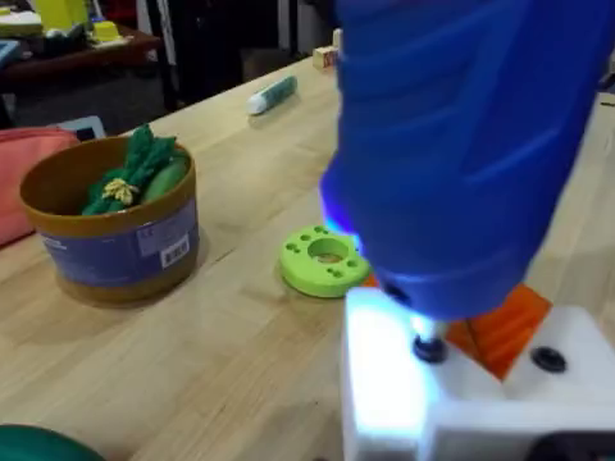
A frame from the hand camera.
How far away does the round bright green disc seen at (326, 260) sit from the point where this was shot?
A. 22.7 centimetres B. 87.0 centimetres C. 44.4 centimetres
C
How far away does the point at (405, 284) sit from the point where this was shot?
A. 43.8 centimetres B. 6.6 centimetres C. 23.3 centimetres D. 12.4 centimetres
D
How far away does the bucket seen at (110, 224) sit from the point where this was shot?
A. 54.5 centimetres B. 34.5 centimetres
B
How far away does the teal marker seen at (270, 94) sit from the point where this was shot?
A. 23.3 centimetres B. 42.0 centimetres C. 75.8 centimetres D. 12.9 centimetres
C
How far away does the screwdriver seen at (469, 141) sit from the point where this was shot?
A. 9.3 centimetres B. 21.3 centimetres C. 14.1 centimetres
A
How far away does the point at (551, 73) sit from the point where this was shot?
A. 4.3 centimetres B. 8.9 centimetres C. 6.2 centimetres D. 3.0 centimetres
B
